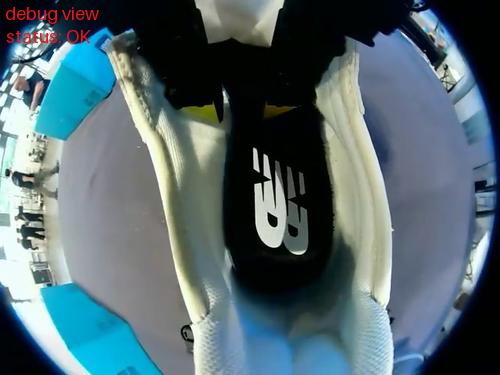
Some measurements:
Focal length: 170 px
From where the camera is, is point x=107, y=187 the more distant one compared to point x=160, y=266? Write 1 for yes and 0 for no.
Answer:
1
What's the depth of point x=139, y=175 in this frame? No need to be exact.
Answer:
I'd say 15 cm.
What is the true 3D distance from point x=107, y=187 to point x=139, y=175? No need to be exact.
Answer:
Best guess: 7 cm.
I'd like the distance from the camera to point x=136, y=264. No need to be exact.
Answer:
It's 14 cm away.
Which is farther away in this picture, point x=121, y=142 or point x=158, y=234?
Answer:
Point x=121, y=142 is more distant.
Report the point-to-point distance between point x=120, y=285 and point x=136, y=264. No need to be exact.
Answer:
It's about 7 cm.
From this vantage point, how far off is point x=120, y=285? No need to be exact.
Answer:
I'd estimate 15 cm.
